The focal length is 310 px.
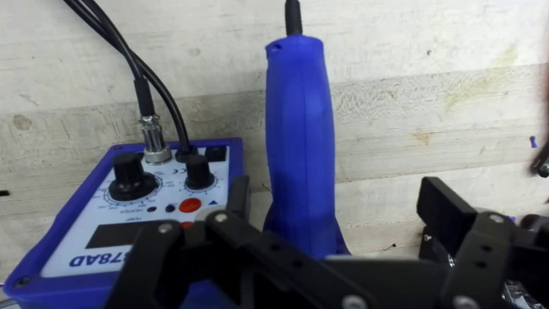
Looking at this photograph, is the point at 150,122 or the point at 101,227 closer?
the point at 101,227

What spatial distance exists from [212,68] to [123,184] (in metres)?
0.101

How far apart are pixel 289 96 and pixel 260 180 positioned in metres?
0.132

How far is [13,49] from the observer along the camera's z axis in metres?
0.208

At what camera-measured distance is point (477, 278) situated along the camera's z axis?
7.9 cm

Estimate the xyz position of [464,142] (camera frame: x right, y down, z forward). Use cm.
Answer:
(16.8, -1.1, 28.1)

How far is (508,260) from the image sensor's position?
3.49 inches

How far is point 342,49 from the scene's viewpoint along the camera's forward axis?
0.231 metres

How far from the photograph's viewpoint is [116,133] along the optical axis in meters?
0.243

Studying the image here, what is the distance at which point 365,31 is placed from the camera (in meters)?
0.227

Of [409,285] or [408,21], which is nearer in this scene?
[409,285]

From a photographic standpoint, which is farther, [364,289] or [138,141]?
[138,141]

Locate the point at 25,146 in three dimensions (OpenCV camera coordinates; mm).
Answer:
(-191, -7, 240)

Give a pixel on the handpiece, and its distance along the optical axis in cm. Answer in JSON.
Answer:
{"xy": [302, 142], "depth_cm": 15.9}

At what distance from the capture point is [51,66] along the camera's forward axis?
216 millimetres

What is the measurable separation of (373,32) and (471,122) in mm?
123

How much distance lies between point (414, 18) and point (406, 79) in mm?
44

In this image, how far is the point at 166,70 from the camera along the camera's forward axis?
0.737 feet
